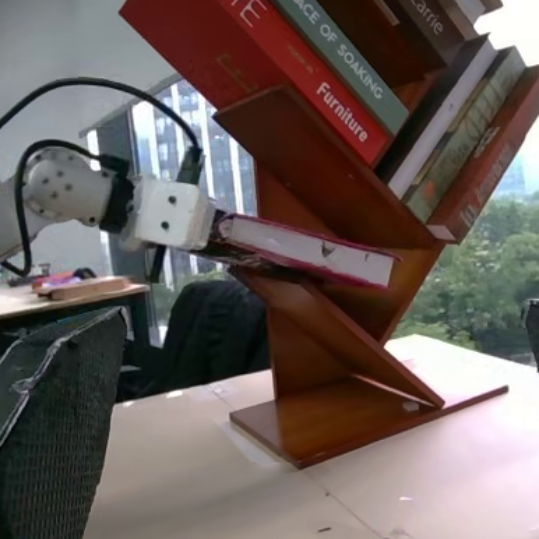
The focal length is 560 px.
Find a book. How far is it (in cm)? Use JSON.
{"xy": [451, 222], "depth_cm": 52.4}
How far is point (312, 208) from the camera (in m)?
0.66
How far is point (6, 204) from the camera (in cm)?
41.4
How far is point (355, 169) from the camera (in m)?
0.51
